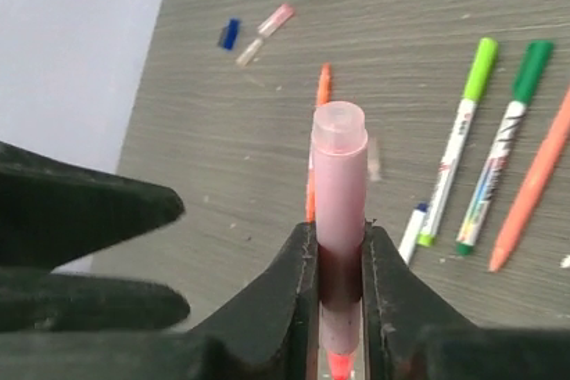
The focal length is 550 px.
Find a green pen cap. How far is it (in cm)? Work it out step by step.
Pixel: (540, 50)
Edge pixels: (517, 101), (543, 41)
Span in the image = √((543 − 517)² + (101 − 41)²) = 65 px
True span ≈ 3.9 cm
Distance = focal length × true span / span in the image = 550 × 3.9 / 65 = 33.0 cm
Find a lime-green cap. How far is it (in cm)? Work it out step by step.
Pixel: (487, 50)
Edge pixels: (471, 99), (491, 40)
Span in the image = √((491 − 471)² + (99 − 40)²) = 62 px
True span ≈ 4.0 cm
Distance = focal length × true span / span in the image = 550 × 4.0 / 62 = 35.5 cm
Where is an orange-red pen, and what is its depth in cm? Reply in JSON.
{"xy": [323, 89], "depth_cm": 45.8}
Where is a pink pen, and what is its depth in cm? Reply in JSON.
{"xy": [340, 137], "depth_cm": 10.6}
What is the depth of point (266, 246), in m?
0.474
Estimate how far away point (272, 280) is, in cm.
10.2
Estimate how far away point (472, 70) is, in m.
0.358
